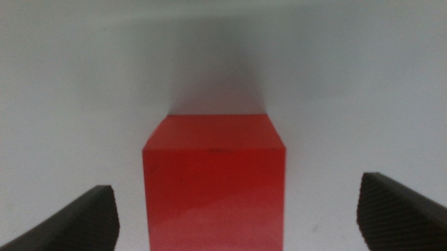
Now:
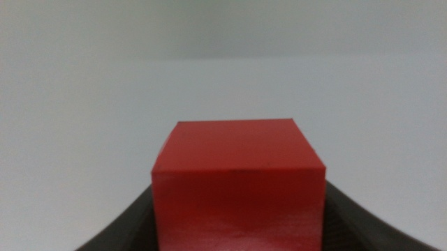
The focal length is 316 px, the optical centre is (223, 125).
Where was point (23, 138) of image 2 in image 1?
[87, 170]
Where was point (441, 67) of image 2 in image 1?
out of view
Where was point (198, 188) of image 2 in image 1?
moved
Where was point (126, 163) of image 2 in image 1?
hidden
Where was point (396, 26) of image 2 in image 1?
out of view
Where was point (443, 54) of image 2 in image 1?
out of view
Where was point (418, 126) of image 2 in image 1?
out of view
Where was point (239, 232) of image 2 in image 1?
moved
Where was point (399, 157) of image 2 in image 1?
out of view
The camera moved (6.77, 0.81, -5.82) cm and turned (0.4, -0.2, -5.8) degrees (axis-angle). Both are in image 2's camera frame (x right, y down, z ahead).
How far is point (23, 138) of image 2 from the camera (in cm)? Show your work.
Match in image 1: (87, 170)
Lens distortion: small
With the camera's turn undone = (87, 170) rotated by (-0.4, 0.2, 5.8) degrees = (84, 158)
Disparity in x = 84 - 23 = 61 px
Pixels from centre = 84 - 223 = -139 px
Depth = (focal length · move right - pixels from centre · move ahead) / disparity = (316 · 6.77 - (-139) · (-5.82)) / 61 = (2139.32 - 808.98) / 61 = 1330.34 / 61 = 21.8 cm
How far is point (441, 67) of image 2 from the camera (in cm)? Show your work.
Match in image 1: out of view, so can't triangulate
Depth by eye ≈ 20.1 cm
